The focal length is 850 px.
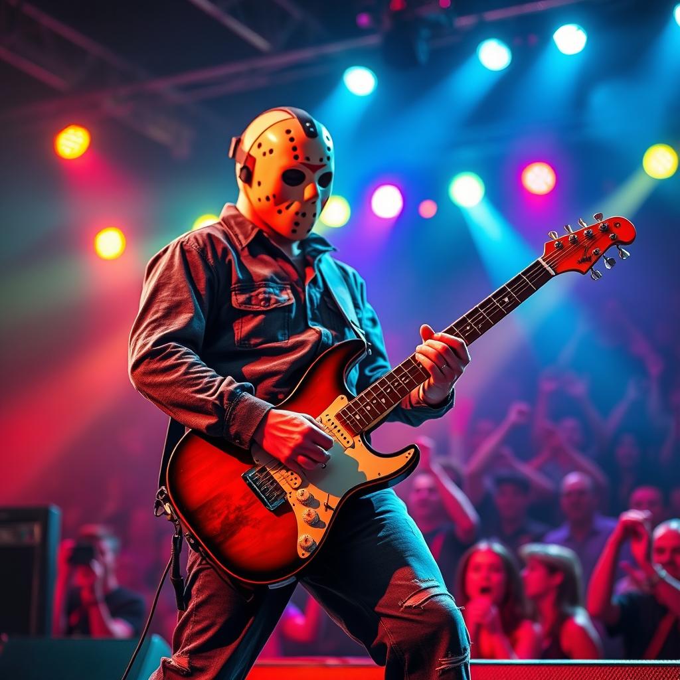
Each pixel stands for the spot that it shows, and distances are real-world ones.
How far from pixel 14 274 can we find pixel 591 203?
209 inches

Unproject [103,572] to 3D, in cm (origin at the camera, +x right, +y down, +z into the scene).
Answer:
(-164, 161, 587)

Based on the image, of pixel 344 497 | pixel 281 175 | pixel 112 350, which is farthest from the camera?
pixel 112 350

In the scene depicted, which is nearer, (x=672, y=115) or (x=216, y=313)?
(x=216, y=313)

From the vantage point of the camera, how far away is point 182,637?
2.09 m

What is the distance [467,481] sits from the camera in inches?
253

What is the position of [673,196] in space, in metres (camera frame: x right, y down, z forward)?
(2.78, -1.20, 7.05)

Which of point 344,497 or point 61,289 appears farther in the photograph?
point 61,289

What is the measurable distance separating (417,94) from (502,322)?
211 cm

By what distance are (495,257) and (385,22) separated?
2.50m

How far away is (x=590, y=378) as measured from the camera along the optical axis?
6914 millimetres

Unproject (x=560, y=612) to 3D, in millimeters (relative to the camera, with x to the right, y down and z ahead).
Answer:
(1231, 1520, 4711)

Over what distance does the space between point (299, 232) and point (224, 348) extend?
1.51ft

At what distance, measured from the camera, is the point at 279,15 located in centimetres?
649

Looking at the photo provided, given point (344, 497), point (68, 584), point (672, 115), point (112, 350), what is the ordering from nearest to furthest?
point (344, 497) < point (68, 584) < point (672, 115) < point (112, 350)

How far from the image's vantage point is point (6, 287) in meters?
7.98

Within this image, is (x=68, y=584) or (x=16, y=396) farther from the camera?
(x=16, y=396)

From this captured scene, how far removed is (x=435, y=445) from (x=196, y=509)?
516 centimetres

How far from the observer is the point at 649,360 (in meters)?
6.68

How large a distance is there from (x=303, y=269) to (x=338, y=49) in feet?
14.0

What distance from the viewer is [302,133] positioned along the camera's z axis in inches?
100

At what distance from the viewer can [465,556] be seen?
4.99 metres

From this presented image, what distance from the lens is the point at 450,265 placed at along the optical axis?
778 cm
